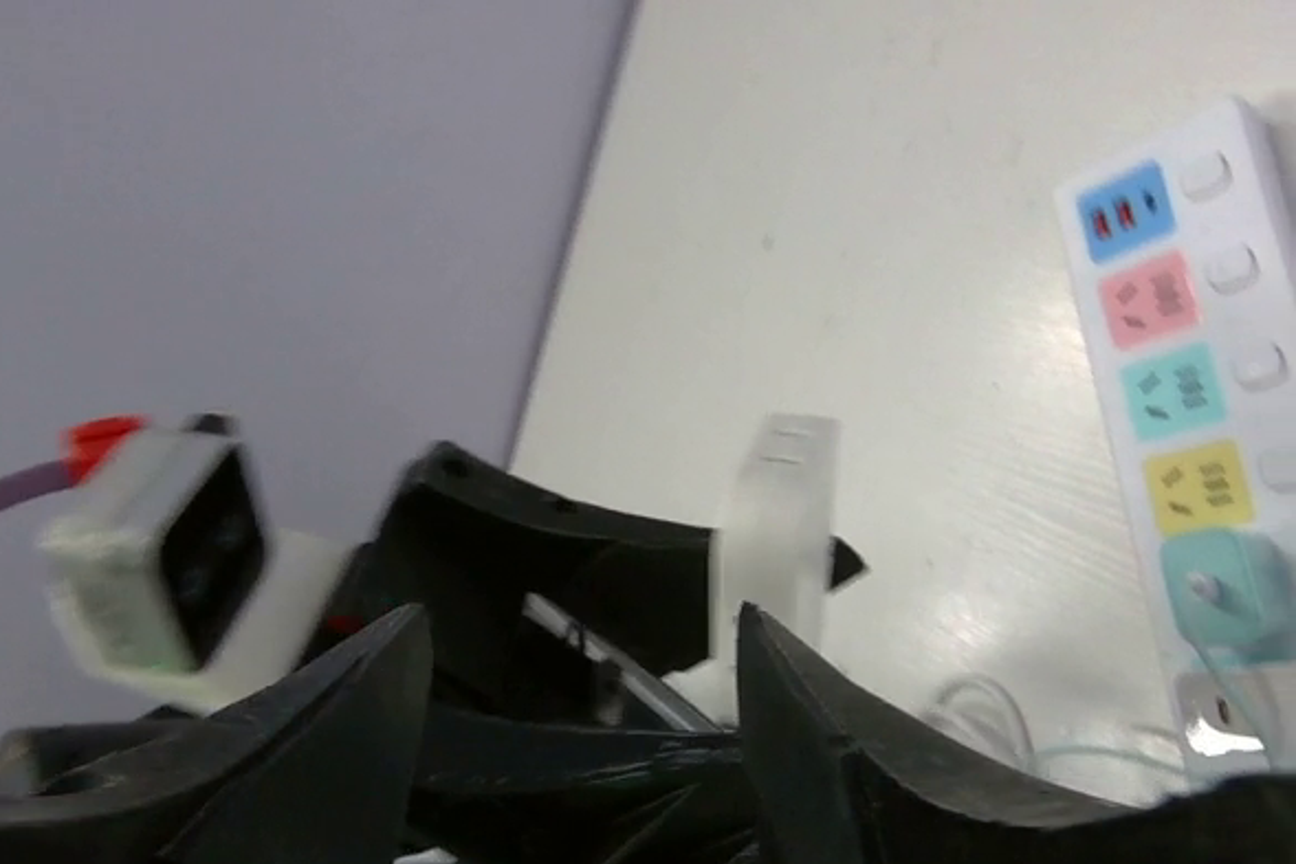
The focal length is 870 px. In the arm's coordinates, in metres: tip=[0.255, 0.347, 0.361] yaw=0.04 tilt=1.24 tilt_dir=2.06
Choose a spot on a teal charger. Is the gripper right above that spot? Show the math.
Teal charger: at (1224, 577)
Going straight down, the gripper lands at: (1182, 640)
Error right in the image ≈ 0.016 m
Error up in the image ≈ 0.022 m
Image right, in the arm's axes = (cos(yaw), sin(yaw)) = (cos(0.04), sin(0.04)) = (0.999, 0.040)
Image up, in the arm's axes = (-sin(yaw), cos(yaw)) = (-0.040, 0.999)
Move = error right * image right + error up * image up = 0.016 * (0.999, 0.040) + 0.022 * (-0.040, 0.999) = (0.015, 0.023) m
New position = tip + move = (0.255, 0.347) + (0.015, 0.023) = (0.270, 0.370) m
Distance to move = sqrt(0.015^2 + 0.023^2) = 0.027 m
Lined up (within 0.02 m)? 0.027 >= 0.02, so no
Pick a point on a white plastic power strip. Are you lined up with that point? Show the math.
White plastic power strip: at (1176, 229)
Going straight down, the gripper lands at: (1182, 640)
Error right in the image ≈ 0.002 m
Error up in the image ≈ 0.171 m
Image right, in the arm's axes = (cos(yaw), sin(yaw)) = (cos(0.04), sin(0.04)) = (0.999, 0.040)
Image up, in the arm's axes = (-sin(yaw), cos(yaw)) = (-0.040, 0.999)
Move = error right * image right + error up * image up = 0.002 * (0.999, 0.040) + 0.171 * (-0.040, 0.999) = (-0.005, 0.171) m
New position = tip + move = (0.255, 0.347) + (-0.005, 0.171) = (0.250, 0.518) m
Distance to move = sqrt((-0.005)^2 + 0.171^2) = 0.171 m
Lined up (within 0.02 m)? 0.171 >= 0.02, so no
